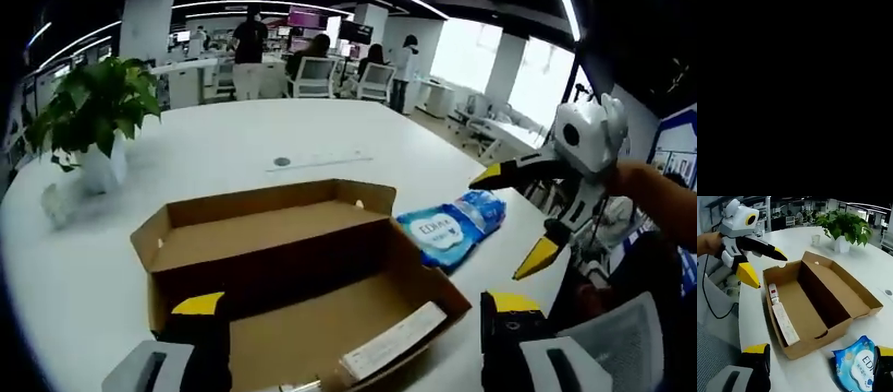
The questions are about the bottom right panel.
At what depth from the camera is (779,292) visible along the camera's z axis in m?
0.41

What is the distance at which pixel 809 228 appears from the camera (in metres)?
1.42

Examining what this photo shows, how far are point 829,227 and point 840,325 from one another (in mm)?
609

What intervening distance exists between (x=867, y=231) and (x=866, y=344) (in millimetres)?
679

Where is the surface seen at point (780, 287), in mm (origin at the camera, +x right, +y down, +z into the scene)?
(-58, -25, 425)

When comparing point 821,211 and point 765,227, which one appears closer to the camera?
point 765,227

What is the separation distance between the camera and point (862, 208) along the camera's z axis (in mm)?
3546

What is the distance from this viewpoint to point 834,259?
1.908ft

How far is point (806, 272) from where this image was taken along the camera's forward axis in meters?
0.38

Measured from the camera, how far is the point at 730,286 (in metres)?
1.79

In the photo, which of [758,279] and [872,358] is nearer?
[872,358]

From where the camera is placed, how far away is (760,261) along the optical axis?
25.46 inches

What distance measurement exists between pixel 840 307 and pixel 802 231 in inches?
53.56

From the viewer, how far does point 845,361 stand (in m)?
0.18

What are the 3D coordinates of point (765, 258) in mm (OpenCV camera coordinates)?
(-200, -223, 665)

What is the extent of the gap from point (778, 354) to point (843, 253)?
689mm

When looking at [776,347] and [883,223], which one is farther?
[883,223]

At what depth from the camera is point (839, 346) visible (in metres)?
0.24

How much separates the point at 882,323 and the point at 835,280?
8.81 inches

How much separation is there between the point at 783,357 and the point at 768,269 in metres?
0.29

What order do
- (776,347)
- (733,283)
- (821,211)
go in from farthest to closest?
(821,211)
(733,283)
(776,347)

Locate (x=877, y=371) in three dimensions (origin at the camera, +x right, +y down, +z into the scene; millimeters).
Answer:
(60, 63, 50)

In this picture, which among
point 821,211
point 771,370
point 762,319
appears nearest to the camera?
point 771,370
